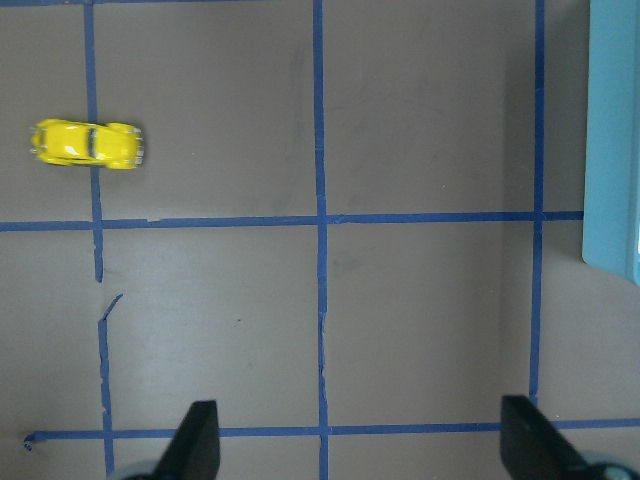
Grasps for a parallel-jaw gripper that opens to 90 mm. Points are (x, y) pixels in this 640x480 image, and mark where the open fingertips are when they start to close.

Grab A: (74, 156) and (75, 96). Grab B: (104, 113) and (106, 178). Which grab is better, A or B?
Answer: B

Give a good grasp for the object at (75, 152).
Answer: [[87, 114], [87, 174]]

